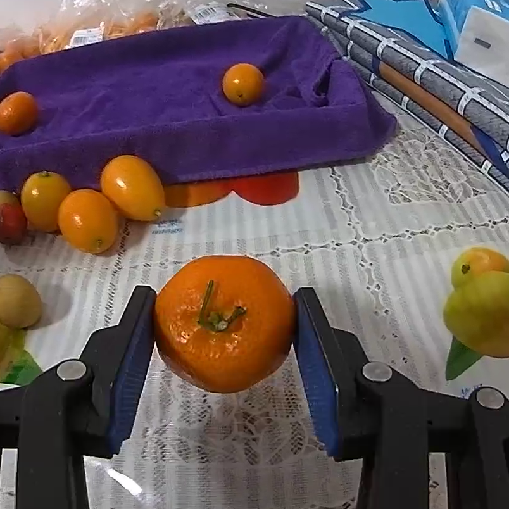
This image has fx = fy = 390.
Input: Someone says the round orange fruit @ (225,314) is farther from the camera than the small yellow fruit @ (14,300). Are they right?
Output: no
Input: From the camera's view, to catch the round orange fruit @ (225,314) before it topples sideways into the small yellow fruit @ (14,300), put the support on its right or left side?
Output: left
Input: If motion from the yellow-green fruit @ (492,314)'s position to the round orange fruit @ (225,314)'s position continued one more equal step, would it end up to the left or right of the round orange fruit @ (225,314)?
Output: left
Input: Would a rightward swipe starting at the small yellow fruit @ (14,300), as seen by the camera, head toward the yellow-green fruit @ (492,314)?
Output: yes
